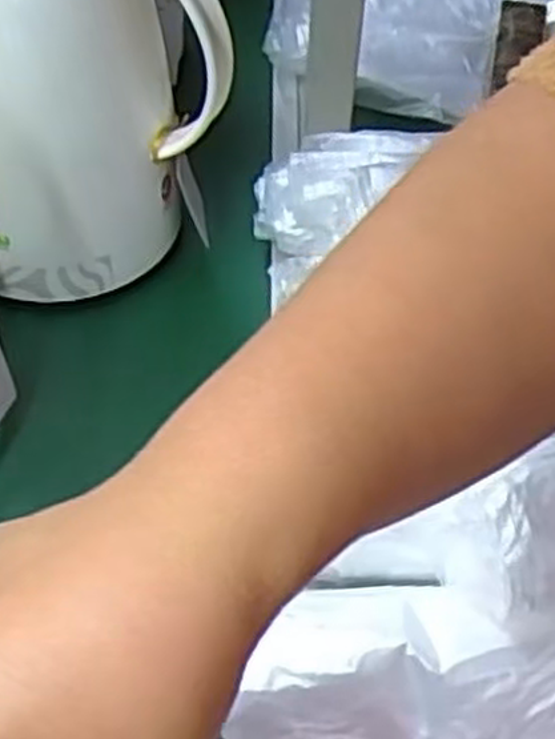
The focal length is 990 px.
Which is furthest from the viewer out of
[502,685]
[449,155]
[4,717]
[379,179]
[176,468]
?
[379,179]

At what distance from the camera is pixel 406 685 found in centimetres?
42.1

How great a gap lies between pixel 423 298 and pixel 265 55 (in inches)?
22.58

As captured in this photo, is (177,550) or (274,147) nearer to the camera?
(177,550)

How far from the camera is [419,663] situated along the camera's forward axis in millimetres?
421

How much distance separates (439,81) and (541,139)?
497 mm

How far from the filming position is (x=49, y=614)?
0.710 ft

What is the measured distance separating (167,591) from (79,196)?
1.289 feet

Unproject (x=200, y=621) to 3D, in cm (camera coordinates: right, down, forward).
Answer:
(-1.7, 5.4, 21.7)

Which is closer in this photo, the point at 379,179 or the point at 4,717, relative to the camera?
the point at 4,717

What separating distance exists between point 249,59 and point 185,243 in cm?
21.0

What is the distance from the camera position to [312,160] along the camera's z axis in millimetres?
573

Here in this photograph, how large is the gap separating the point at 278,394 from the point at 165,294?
430 millimetres

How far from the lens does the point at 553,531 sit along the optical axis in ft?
1.366

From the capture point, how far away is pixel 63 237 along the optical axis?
577mm

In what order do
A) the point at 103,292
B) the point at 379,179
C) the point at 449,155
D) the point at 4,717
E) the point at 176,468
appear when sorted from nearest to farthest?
1. the point at 4,717
2. the point at 176,468
3. the point at 449,155
4. the point at 379,179
5. the point at 103,292

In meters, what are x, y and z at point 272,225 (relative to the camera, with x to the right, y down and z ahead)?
(-0.004, -0.094, 0.641)

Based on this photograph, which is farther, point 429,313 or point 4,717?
point 429,313

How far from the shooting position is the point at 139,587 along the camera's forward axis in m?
0.216

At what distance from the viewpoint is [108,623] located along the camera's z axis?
0.214 metres

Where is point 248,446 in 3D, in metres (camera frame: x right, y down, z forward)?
(-0.007, 0.018, 0.229)

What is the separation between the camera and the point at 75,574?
0.221 m

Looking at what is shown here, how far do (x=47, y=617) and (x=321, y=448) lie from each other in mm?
72
